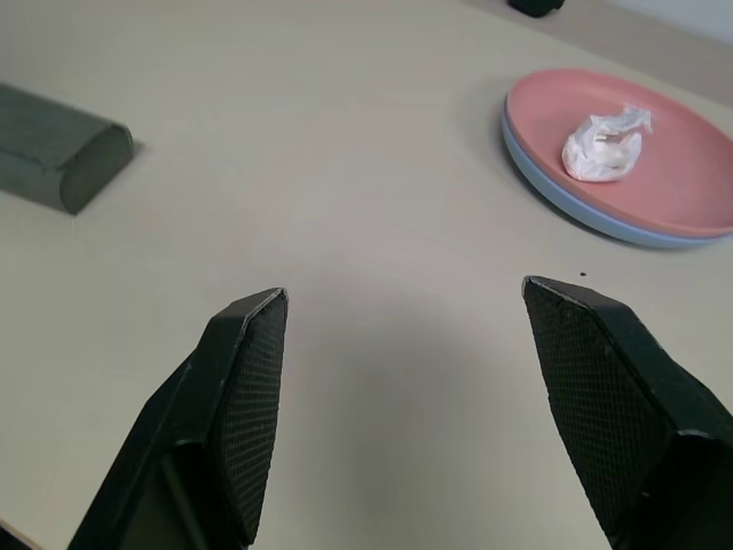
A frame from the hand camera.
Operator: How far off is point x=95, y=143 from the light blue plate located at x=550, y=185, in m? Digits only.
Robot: 0.279
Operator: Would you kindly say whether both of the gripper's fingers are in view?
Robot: Yes, both of the gripper's fingers are in view.
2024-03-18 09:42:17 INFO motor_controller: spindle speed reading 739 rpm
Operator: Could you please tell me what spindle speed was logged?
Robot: The logged spindle speed was 739 rpm.
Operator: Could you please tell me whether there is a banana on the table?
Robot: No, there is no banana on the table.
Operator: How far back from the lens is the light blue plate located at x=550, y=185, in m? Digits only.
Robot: 0.306
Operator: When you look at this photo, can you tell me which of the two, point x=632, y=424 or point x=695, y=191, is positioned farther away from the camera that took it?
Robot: point x=695, y=191
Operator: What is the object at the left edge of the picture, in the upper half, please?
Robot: A dark grey-green block
